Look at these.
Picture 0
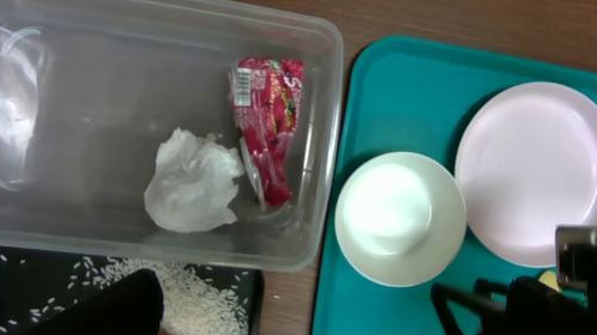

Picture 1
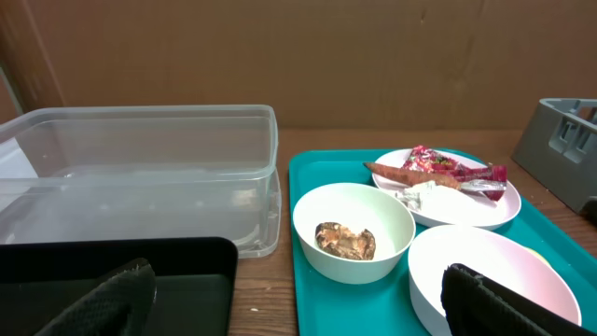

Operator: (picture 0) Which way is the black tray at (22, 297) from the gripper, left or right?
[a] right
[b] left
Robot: [b] left
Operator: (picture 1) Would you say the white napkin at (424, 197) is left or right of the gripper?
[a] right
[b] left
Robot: [a] right
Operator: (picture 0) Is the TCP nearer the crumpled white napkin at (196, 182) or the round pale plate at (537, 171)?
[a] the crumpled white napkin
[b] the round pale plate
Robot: [a] the crumpled white napkin
